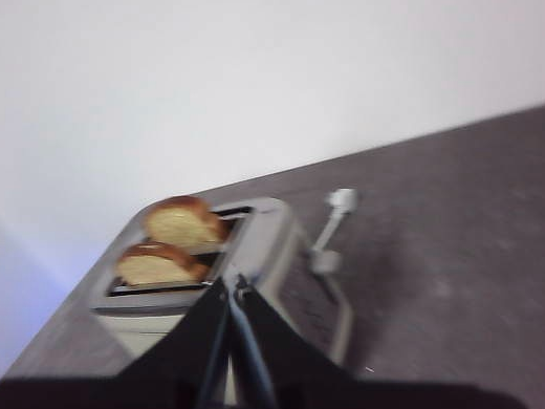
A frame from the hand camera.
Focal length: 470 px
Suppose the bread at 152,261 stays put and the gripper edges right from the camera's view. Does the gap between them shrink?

no

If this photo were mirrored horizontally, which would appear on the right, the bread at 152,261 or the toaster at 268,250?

the bread

